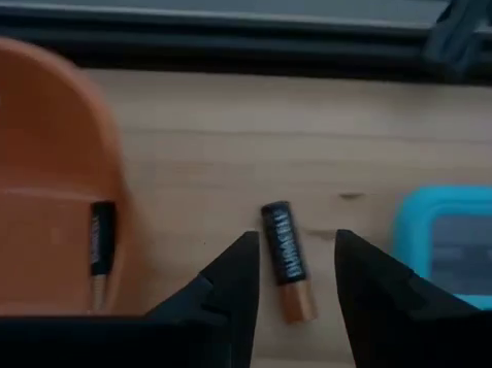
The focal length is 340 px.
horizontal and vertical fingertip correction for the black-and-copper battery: Right by 0.3 cm; down by 2.5 cm
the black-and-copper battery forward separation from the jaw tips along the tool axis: 2.0 cm
